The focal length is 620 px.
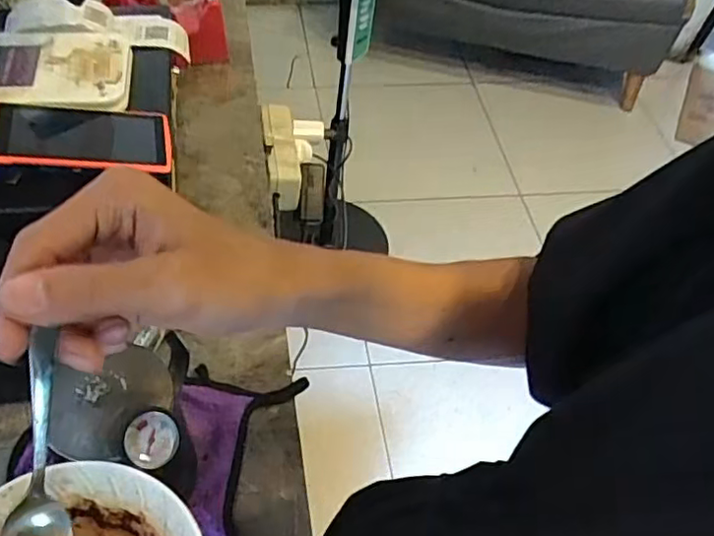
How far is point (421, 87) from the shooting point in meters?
2.439

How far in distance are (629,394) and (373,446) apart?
3.196ft

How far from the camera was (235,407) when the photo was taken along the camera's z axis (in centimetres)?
52.9

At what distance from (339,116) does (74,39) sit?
94.2 centimetres

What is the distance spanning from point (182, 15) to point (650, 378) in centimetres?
74.7

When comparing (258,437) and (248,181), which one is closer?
(258,437)

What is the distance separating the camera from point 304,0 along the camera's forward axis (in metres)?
2.569

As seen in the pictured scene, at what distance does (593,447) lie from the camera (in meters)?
0.279

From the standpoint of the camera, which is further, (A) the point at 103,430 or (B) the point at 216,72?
(B) the point at 216,72

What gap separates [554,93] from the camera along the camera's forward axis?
2457 millimetres

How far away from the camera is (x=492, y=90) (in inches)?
97.31

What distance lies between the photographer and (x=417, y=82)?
95.02 inches

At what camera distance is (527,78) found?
8.031 feet

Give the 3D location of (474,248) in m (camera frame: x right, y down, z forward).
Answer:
(0.358, -0.052, 2.029)

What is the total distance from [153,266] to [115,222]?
0.092 feet

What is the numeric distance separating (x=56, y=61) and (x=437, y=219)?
4.901 ft

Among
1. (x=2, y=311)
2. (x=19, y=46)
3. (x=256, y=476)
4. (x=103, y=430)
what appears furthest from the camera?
(x=19, y=46)

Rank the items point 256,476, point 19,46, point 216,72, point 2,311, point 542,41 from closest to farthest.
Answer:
point 2,311 → point 256,476 → point 19,46 → point 216,72 → point 542,41

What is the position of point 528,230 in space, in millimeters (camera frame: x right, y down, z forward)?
(523, -108, 2045)

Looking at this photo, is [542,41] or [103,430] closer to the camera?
[103,430]

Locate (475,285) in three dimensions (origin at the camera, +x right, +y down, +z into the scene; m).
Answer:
(0.066, 0.011, 0.367)

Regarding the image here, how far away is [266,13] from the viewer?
2.551 m

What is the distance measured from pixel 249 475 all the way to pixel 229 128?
452 millimetres
